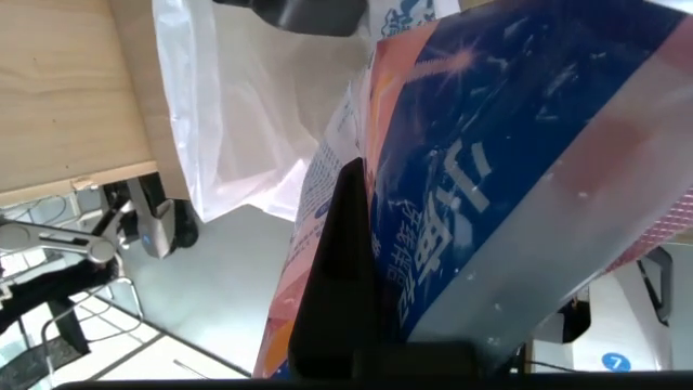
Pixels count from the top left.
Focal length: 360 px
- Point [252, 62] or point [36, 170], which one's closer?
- Point [252, 62]
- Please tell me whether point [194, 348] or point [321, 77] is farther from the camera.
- Point [194, 348]
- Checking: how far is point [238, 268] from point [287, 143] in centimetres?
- 172.6 centimetres
